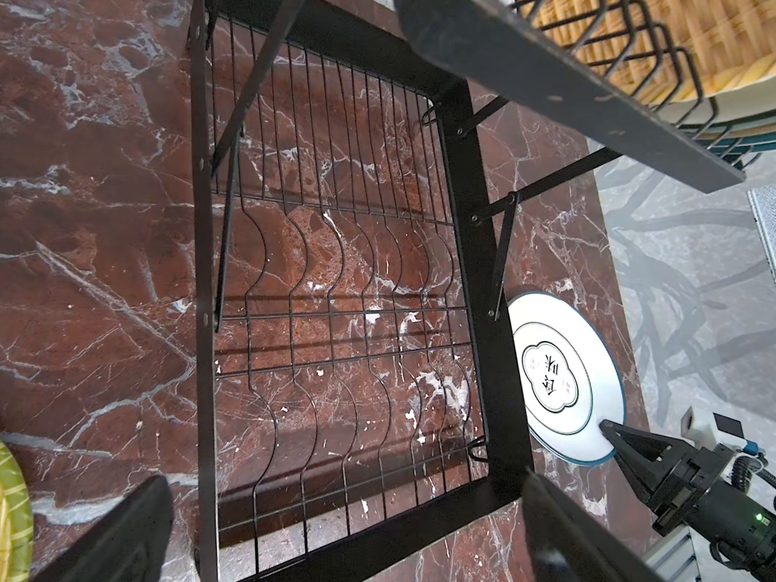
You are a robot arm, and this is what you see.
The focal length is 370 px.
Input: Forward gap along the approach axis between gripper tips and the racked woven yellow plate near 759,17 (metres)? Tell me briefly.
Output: 0.133 m more.
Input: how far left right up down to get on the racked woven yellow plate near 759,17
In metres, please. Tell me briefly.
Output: Just 0.183 m right and 0.115 m up.
